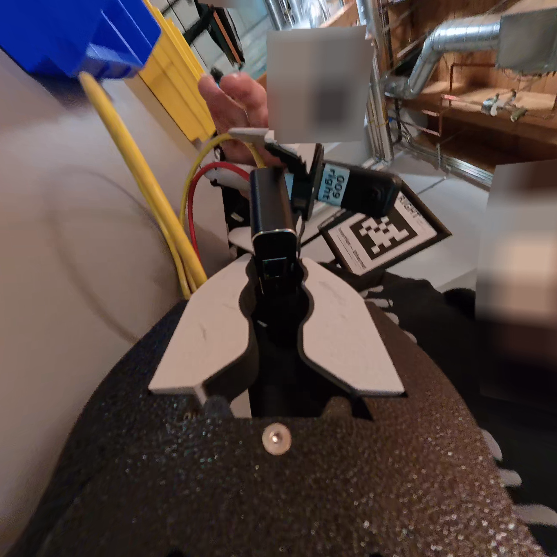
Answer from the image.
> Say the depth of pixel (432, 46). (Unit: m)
2.139
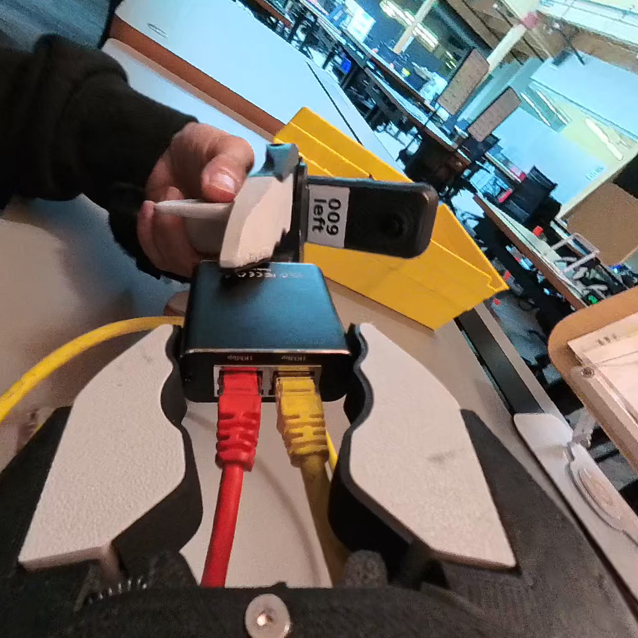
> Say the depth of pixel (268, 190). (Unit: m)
0.162
